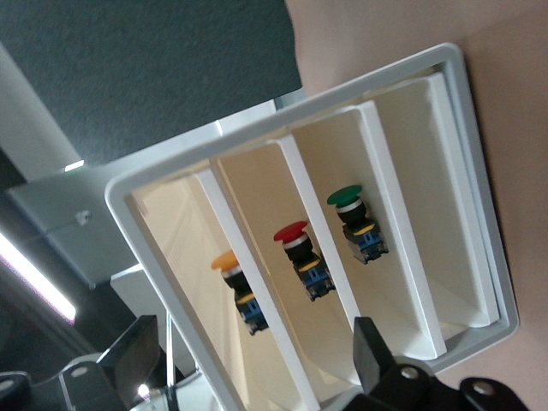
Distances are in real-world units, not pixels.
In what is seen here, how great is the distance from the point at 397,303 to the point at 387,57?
27.3cm

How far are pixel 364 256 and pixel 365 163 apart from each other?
0.101 metres

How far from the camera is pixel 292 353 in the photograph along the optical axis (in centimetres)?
28.4

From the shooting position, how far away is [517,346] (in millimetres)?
343

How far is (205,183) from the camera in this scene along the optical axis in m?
0.244

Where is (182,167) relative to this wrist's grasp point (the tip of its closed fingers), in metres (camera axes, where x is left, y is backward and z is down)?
(0.056, -0.069, -0.092)

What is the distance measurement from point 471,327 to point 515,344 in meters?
0.054

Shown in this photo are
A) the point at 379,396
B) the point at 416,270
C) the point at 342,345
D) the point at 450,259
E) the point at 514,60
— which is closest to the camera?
the point at 379,396

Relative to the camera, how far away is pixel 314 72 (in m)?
0.591

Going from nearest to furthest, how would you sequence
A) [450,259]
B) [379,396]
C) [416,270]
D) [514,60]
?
[379,396]
[514,60]
[416,270]
[450,259]

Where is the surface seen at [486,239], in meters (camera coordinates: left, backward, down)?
(-0.193, -0.303, 0.028)

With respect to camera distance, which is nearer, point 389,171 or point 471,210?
point 389,171

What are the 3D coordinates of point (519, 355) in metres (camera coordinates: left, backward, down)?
(-0.256, -0.347, 0.154)

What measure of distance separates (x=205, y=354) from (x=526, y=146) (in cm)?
29.1

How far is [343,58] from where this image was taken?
463 millimetres

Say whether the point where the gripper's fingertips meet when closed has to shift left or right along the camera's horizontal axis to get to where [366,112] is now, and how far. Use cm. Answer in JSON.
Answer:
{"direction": "right", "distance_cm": 7.9}

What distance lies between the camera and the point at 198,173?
0.242m

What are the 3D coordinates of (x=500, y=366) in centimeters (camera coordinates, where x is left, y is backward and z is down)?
(-26.5, -38.9, 18.6)

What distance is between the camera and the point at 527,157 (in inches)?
9.62

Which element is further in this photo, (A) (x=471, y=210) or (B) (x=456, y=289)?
(B) (x=456, y=289)

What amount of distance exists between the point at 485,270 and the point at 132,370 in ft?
1.037

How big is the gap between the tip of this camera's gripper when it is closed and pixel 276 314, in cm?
11.3

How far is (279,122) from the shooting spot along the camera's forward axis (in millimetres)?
240

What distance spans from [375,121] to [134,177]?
0.183m

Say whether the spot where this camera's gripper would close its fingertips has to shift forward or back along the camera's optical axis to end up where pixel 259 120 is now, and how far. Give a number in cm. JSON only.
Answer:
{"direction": "forward", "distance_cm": 7.3}

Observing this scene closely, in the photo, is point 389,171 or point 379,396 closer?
point 379,396

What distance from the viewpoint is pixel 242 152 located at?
254 mm
